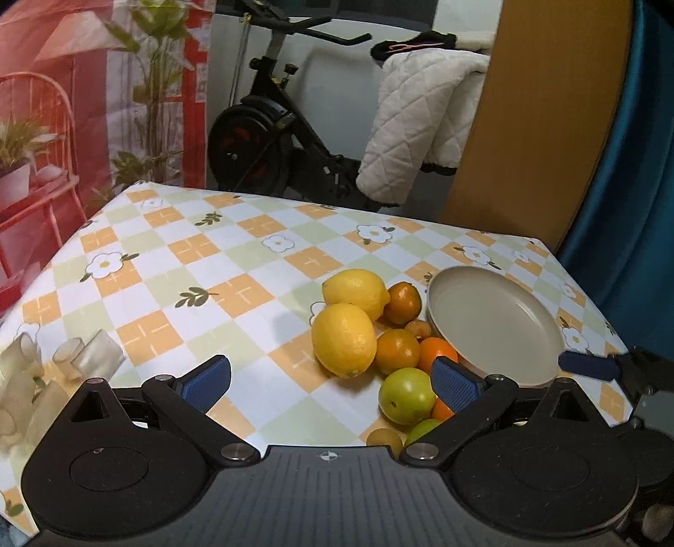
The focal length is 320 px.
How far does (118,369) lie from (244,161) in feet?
3.880

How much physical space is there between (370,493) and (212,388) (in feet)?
0.290

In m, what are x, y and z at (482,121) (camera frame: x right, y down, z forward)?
(0.334, -0.358, 0.566)

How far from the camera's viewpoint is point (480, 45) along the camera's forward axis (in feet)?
2.133

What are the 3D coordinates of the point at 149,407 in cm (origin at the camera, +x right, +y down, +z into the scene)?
(-5.7, 3.8, 8.1)

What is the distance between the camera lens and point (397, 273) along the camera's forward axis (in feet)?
1.351

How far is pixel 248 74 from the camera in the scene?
126.1cm

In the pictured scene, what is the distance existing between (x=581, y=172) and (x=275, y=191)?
1117mm

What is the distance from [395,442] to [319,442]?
0.058m

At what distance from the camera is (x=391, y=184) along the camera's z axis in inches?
33.48

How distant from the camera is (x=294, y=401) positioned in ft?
0.811

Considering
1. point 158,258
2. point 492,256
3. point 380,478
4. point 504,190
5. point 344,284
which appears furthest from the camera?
point 504,190

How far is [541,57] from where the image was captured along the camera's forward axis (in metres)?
0.416

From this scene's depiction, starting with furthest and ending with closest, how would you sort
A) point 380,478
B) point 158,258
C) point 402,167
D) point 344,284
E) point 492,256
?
point 402,167 > point 492,256 > point 158,258 > point 344,284 > point 380,478

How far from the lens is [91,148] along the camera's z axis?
62.2 centimetres

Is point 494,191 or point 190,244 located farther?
point 494,191

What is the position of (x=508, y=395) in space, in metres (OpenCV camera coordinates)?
(0.054, 0.033, 0.080)

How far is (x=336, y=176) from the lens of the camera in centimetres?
106.0

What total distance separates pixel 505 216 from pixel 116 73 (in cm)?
108.4

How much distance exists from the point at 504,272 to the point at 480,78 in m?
0.611

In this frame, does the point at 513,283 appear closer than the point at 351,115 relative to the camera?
Yes

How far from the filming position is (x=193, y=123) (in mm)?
905

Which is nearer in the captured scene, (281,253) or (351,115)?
(281,253)
